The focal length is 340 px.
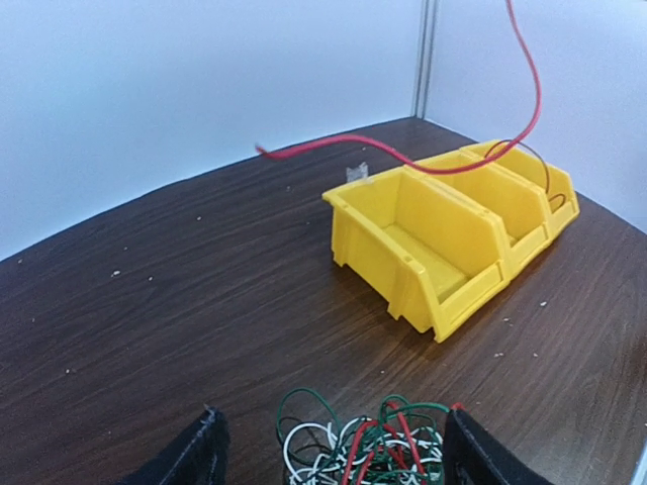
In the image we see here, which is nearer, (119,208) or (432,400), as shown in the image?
(432,400)

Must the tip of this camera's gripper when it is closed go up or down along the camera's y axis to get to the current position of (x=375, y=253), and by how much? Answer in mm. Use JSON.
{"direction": "up", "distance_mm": 53}

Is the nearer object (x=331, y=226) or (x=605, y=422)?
(x=605, y=422)

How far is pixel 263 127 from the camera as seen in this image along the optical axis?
611 millimetres

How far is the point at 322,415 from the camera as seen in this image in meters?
0.246

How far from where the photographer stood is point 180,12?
1.316 ft

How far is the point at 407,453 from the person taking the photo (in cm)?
20.2

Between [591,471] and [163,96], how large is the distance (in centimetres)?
70.8

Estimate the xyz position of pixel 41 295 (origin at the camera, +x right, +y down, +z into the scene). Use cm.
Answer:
(-37.1, 5.5, 32.5)

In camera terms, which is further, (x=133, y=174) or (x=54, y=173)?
(x=133, y=174)

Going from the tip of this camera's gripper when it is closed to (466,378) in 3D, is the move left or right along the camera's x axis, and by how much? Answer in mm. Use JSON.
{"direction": "right", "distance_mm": 117}

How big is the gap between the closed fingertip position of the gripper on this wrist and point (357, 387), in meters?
0.183

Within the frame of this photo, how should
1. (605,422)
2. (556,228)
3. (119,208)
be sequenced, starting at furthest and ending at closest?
(119,208) > (556,228) > (605,422)

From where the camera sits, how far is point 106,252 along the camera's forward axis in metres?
0.391

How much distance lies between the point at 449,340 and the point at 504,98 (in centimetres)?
62.1

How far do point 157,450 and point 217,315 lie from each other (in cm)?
14.4

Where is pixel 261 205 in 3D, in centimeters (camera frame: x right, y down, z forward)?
(-10.0, -6.7, 47.3)

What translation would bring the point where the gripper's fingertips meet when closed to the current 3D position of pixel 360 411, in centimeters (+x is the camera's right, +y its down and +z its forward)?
(2.1, 7.2, 15.6)

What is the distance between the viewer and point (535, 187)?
374 mm

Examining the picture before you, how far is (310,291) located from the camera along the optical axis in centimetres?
34.9

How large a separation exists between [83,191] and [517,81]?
0.870 m

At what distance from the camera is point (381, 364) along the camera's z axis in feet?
0.927

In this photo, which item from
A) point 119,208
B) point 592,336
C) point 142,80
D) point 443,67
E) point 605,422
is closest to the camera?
point 605,422

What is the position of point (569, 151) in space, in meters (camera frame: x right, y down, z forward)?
(0.498, -0.213, 0.573)

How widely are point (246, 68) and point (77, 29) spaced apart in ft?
0.970

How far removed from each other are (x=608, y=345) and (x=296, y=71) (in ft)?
2.156

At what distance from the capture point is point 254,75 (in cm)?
54.0
